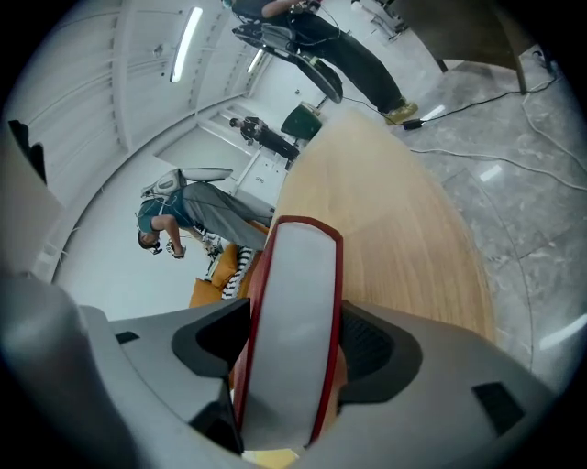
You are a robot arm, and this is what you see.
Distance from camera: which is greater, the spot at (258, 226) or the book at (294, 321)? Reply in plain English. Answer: Farther: the spot at (258, 226)
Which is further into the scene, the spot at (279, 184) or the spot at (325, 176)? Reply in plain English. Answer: The more distant is the spot at (279, 184).
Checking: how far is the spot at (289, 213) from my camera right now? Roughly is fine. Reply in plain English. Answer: Depth: 435 millimeters.
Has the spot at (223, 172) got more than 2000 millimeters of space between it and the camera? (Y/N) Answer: N
